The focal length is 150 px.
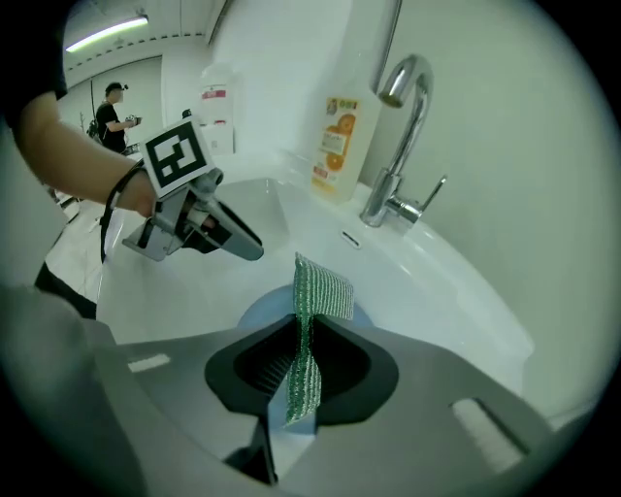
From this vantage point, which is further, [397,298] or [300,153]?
[300,153]

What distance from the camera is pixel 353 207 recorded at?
311mm

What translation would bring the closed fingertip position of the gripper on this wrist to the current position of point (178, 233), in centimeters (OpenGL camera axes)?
(-15.4, 6.8, -3.5)

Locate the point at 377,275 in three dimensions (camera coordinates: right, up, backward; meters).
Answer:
(0.120, -0.052, -0.246)

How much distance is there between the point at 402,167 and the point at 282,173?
321mm

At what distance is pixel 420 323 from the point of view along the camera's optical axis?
7.76 inches

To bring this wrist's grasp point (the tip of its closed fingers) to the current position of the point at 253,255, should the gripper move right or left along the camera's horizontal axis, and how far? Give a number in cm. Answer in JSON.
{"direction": "left", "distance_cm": 7.5}

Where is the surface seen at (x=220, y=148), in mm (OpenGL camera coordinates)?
(-728, 794, -945)

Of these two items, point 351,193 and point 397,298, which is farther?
point 351,193

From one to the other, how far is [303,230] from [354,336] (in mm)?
302

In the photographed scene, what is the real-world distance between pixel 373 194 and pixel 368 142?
102 millimetres

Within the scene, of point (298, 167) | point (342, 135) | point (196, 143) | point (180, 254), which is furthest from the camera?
point (298, 167)

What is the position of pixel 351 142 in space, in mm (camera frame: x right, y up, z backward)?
(70, 179, -216)

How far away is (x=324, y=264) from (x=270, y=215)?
215 millimetres

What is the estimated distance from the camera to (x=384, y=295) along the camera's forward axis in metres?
0.24

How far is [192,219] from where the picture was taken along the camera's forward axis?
0.449ft

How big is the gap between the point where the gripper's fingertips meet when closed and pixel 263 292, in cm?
21.6

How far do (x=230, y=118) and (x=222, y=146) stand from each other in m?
0.23

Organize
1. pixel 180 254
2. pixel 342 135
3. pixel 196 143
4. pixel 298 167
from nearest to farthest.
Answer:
pixel 196 143
pixel 342 135
pixel 180 254
pixel 298 167

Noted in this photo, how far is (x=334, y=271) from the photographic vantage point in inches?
12.35

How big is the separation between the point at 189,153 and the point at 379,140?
14.01 inches

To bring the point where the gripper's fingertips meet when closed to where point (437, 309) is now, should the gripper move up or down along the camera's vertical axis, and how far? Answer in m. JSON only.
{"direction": "down", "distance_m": 0.047}

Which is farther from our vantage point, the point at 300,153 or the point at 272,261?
the point at 300,153

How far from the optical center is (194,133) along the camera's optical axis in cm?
9.7

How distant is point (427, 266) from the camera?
218 mm

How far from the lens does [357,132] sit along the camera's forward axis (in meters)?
0.20

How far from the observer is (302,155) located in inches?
17.12
